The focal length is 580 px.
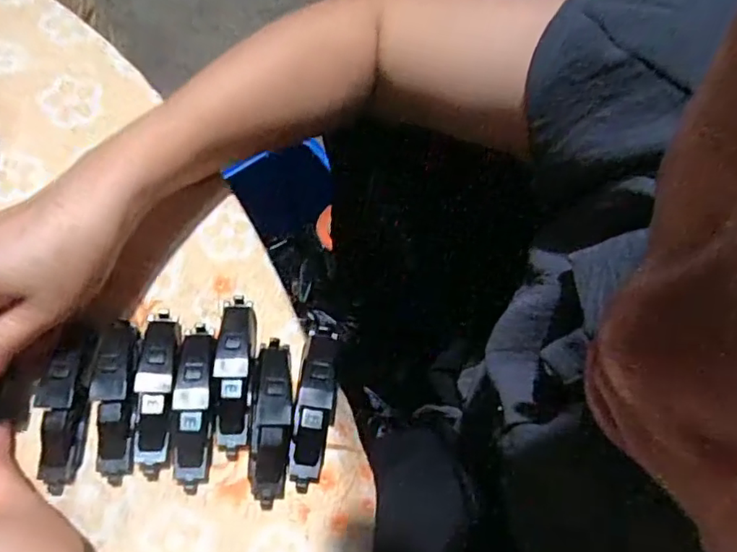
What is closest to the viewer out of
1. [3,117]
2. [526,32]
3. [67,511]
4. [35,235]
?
[35,235]

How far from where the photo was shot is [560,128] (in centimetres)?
27.9

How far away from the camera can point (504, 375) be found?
13.10 inches

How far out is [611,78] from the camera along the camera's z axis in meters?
0.26

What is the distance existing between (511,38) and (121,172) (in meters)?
0.22

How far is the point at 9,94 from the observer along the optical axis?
35.9 centimetres

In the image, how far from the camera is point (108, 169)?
279mm

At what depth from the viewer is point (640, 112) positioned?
0.25 meters

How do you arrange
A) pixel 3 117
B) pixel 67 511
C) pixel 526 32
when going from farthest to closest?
pixel 3 117 > pixel 526 32 > pixel 67 511

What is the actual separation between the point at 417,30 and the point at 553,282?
0.18m

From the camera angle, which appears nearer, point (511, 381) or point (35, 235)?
point (35, 235)

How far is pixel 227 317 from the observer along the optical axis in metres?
0.31

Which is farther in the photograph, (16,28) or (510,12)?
(16,28)

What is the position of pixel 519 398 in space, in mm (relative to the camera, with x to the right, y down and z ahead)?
(84, 68, 321)

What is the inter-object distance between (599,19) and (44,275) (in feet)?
0.90

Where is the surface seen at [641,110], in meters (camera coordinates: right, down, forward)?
(0.119, -0.072, 0.251)

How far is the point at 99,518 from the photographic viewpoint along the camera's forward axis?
28.4cm

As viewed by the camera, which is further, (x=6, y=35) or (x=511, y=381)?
(x=6, y=35)

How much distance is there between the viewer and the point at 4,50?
370 millimetres

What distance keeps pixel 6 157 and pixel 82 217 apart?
0.12 m

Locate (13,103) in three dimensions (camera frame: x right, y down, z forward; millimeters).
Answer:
(-220, -107, 357)

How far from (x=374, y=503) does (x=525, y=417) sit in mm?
93

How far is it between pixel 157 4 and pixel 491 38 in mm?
1236
